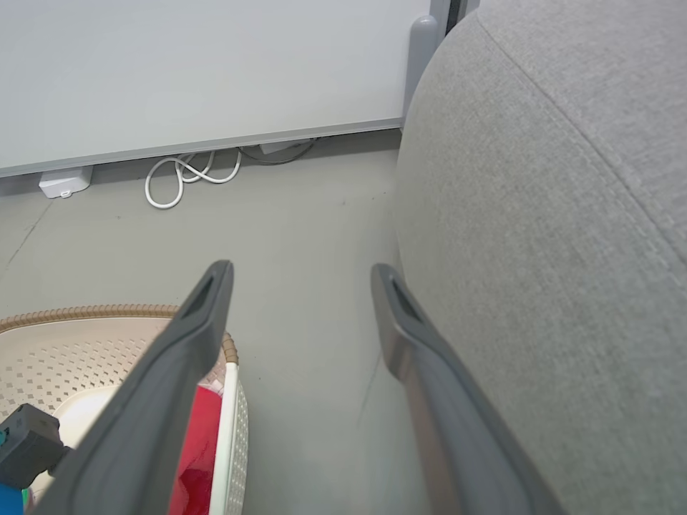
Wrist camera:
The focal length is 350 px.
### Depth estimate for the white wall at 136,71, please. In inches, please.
About 20.4 inches.

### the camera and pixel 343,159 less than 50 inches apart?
Yep.

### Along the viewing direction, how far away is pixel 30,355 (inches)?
About 13.1 inches.

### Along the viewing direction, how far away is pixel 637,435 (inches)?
About 4.3 inches.

